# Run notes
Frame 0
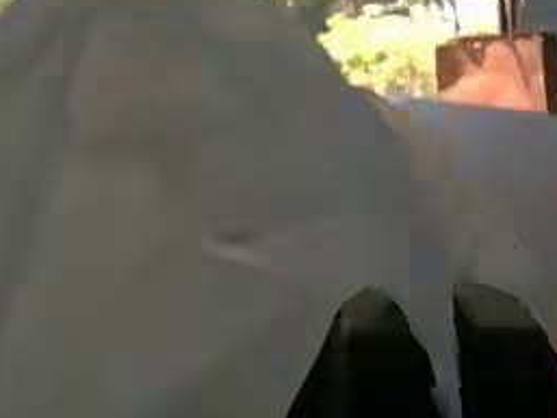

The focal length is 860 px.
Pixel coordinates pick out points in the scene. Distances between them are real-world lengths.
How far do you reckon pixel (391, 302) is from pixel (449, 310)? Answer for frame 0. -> About 6 millimetres
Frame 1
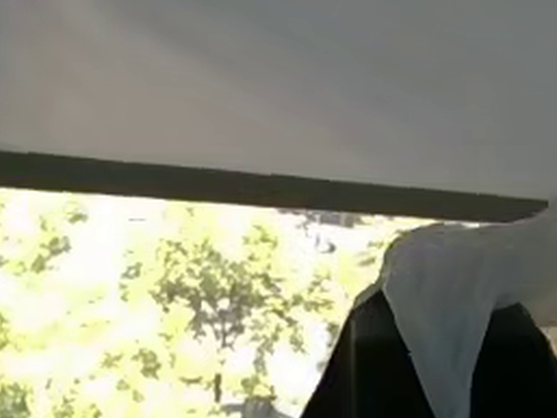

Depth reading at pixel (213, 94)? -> About 617 millimetres
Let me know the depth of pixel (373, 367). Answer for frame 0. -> About 73 millimetres
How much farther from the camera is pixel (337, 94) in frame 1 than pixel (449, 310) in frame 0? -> 568 millimetres
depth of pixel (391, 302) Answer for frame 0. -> About 84 millimetres
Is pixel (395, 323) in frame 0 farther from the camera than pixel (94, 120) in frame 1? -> No
